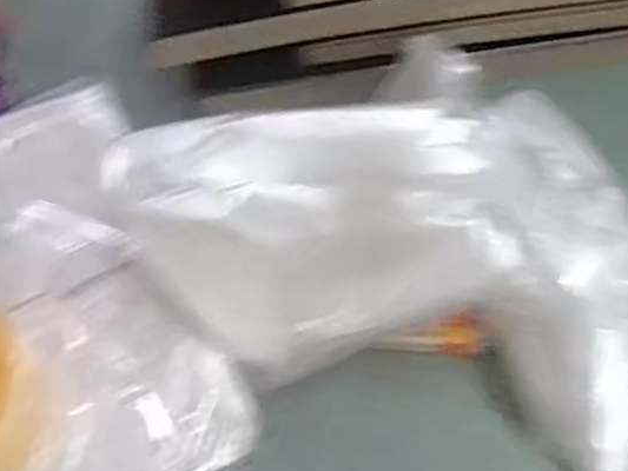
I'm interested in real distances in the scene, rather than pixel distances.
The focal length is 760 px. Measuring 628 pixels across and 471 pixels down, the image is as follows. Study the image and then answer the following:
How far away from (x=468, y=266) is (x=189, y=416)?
0.674 feet

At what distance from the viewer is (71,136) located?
578 mm

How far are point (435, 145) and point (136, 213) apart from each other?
185 mm

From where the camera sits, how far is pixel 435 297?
0.404 metres

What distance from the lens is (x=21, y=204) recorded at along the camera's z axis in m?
0.561

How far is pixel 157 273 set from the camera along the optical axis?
0.487 meters

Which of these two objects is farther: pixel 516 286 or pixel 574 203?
pixel 574 203

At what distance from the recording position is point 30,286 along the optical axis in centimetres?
53.0

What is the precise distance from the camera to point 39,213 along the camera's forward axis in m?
0.555

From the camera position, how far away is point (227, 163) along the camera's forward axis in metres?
0.461

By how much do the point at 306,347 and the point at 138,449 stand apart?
4.86 inches

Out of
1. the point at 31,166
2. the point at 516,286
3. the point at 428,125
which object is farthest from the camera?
the point at 31,166

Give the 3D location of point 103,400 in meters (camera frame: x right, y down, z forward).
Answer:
(-0.132, 0.103, 0.481)

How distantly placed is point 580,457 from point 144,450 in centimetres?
26.1

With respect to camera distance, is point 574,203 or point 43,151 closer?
point 574,203

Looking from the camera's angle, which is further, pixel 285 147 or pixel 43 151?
pixel 43 151

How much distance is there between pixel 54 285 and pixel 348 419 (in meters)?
0.223

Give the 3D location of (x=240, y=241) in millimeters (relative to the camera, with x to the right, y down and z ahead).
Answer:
(-42, 4, 439)

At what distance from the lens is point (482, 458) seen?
1.522 feet

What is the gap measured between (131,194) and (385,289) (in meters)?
0.168

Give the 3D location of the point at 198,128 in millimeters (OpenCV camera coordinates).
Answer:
(-70, -65, 467)

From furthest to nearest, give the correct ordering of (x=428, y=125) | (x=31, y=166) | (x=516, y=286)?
(x=31, y=166)
(x=428, y=125)
(x=516, y=286)

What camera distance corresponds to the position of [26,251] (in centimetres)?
54.2
